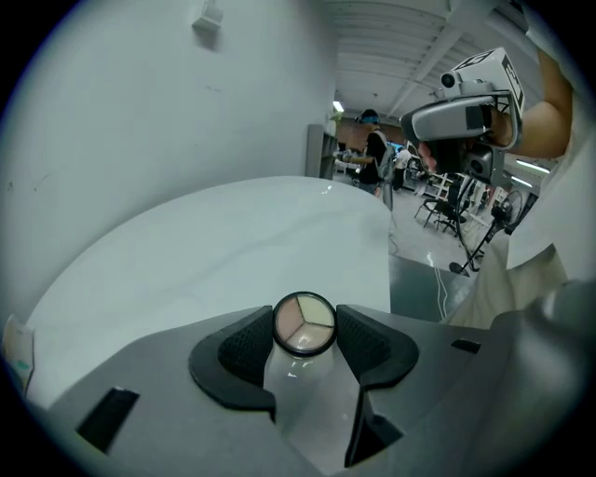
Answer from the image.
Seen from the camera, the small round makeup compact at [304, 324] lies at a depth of 9.2 cm.
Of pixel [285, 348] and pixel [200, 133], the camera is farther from pixel [200, 133].
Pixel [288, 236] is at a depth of 20.7 cm.
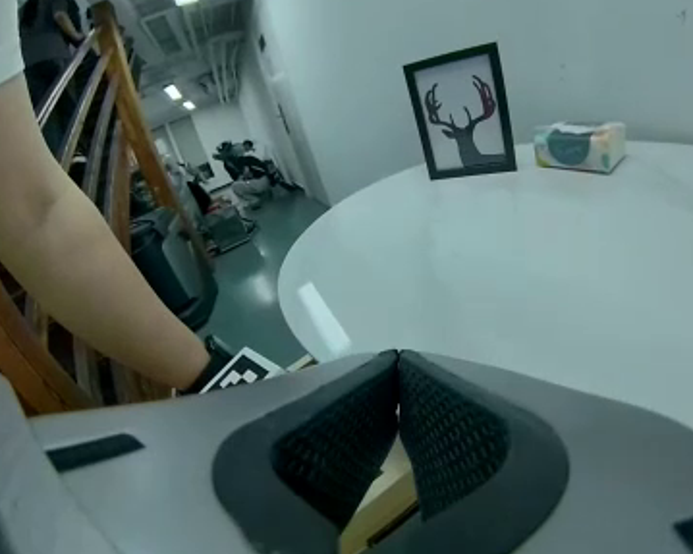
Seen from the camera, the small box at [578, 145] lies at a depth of 28.8 cm.
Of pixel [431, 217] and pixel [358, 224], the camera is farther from pixel [358, 224].
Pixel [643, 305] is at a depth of 14.3 cm.
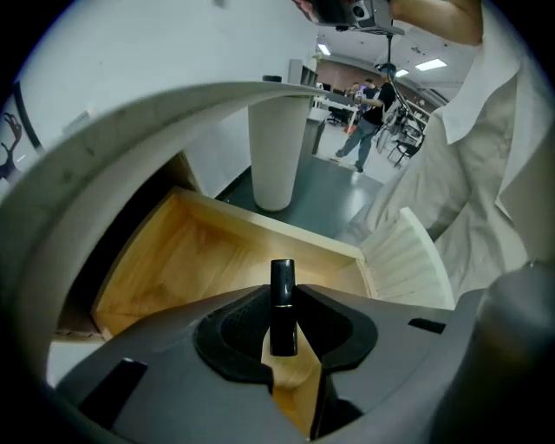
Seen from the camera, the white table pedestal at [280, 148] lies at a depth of 55.4 cm.
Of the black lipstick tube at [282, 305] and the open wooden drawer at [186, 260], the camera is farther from the open wooden drawer.
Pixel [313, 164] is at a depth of 142.5 cm.
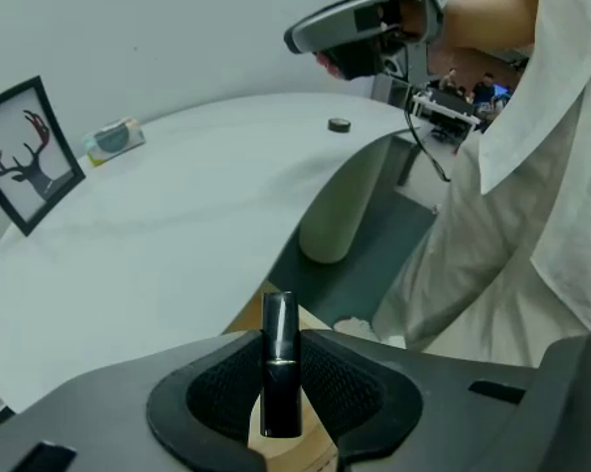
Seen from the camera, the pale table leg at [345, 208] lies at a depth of 75.5 cm.
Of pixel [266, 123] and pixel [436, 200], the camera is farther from pixel [436, 200].
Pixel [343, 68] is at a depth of 16.5 cm.
